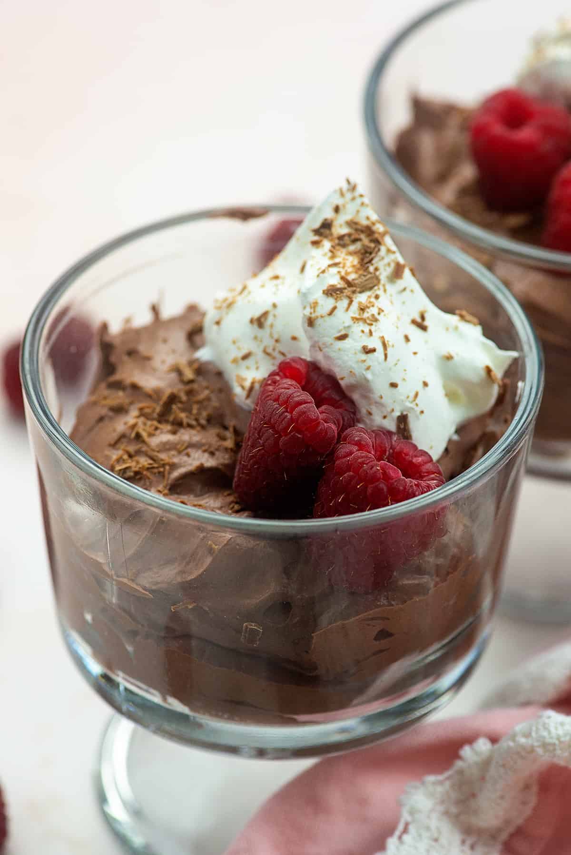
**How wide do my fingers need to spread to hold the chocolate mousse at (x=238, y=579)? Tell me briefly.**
Just about 7.8 cm.

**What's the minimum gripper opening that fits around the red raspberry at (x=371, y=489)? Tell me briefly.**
I'd estimate 2.0 cm.

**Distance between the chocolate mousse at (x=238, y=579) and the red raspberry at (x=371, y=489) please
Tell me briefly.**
Just about 2.5 cm.

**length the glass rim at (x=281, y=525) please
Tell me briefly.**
Around 8.5 cm, longest side.

